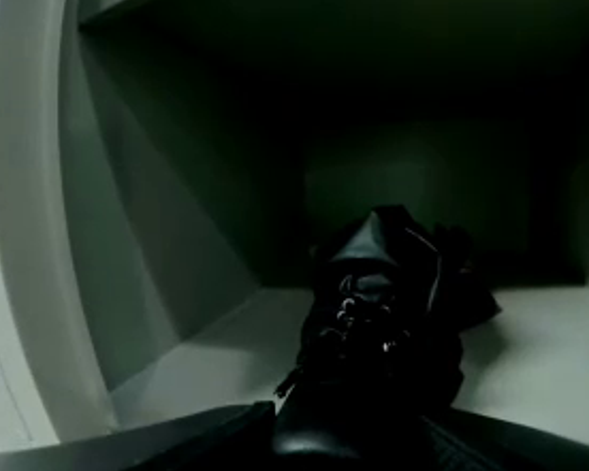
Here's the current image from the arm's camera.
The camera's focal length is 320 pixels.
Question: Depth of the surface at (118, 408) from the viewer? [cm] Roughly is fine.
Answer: Maybe 14 cm.

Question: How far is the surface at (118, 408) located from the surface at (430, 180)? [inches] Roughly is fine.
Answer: Somewhere around 17 in.

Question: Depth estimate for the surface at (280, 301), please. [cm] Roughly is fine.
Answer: The surface at (280, 301) sits about 29 cm away.

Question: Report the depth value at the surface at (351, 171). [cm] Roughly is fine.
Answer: 45 cm.

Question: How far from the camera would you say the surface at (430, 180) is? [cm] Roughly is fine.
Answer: Roughly 42 cm from the viewpoint.

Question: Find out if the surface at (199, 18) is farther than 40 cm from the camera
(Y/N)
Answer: N

